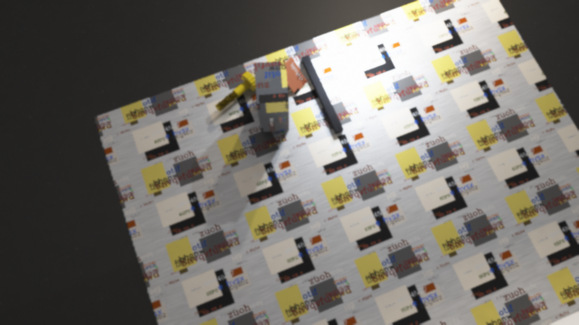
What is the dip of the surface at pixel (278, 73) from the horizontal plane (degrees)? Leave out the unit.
0
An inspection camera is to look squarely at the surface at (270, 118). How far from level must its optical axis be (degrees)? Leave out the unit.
0
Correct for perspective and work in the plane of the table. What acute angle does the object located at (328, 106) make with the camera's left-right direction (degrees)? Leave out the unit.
68
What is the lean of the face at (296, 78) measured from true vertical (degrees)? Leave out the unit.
43
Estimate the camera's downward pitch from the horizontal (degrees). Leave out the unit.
73
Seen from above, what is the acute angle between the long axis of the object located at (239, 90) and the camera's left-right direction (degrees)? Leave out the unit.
42
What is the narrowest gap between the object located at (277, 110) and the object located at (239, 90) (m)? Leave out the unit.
0.007
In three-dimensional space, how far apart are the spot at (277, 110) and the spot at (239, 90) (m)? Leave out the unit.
0.155
